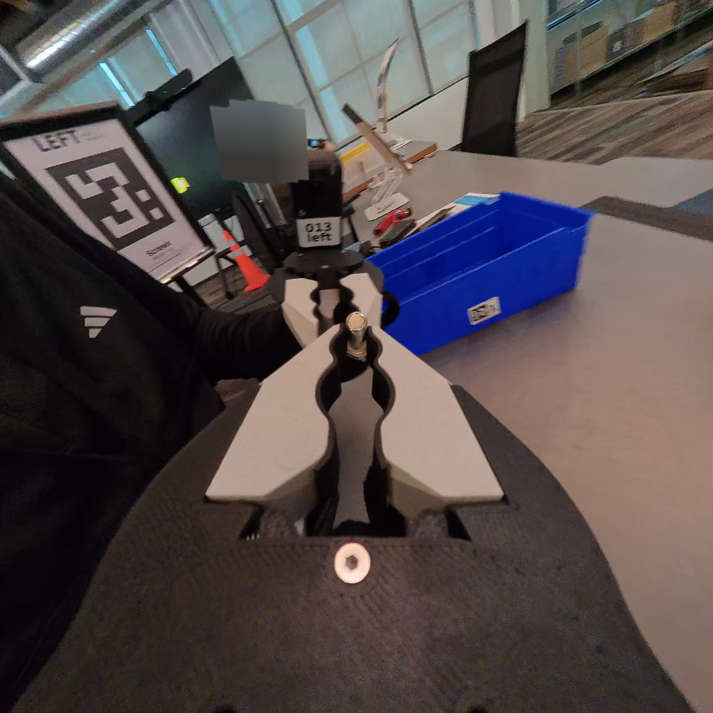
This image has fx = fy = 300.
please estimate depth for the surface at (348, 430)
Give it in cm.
40.4

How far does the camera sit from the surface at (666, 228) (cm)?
42.8

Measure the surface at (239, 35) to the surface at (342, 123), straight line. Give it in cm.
148.7

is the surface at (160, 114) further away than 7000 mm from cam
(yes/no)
no

